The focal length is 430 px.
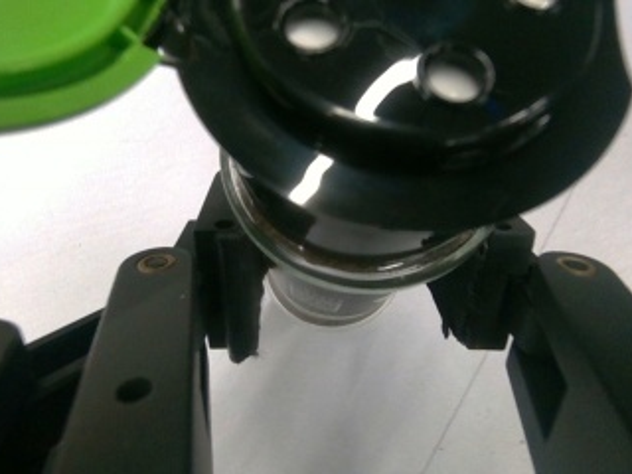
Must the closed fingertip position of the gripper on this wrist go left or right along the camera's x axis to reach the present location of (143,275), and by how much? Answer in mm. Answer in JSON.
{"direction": "left", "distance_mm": 35}

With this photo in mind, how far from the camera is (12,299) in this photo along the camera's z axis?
153mm

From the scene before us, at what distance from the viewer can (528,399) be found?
7.6 centimetres

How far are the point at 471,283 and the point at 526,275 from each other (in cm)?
1.1

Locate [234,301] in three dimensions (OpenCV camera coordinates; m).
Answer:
(-0.017, 0.014, 0.090)

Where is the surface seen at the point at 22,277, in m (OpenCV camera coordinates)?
(-0.108, 0.015, 0.156)

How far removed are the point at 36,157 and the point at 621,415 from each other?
0.198m

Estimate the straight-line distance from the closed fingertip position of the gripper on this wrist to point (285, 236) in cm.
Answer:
2.8

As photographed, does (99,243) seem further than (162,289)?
Yes

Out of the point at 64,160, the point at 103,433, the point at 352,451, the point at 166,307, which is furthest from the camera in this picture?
the point at 64,160

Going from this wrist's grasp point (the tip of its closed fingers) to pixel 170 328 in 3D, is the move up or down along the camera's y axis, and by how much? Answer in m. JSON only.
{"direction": "down", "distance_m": 0.018}

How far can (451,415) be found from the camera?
152mm

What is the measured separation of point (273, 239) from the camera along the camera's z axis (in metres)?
0.084

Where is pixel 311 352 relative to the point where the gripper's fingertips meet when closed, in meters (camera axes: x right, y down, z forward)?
(-0.006, 0.046, 0.047)

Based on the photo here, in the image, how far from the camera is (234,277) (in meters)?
0.089

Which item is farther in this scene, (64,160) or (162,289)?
(64,160)

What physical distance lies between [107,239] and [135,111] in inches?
2.25

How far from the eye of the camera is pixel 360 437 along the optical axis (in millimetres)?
147

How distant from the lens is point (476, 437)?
0.150 meters

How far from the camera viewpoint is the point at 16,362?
62mm

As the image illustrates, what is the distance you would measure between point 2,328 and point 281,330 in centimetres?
10.1

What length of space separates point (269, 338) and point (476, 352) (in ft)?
0.253

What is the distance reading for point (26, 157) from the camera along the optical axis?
17.0cm

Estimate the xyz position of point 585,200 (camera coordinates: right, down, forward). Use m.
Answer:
(0.115, -0.016, 0.182)

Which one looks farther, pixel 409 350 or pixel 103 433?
pixel 409 350

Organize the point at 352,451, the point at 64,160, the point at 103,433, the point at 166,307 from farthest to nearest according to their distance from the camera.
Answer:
the point at 64,160 > the point at 352,451 > the point at 166,307 > the point at 103,433

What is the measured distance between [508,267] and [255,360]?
0.097 meters
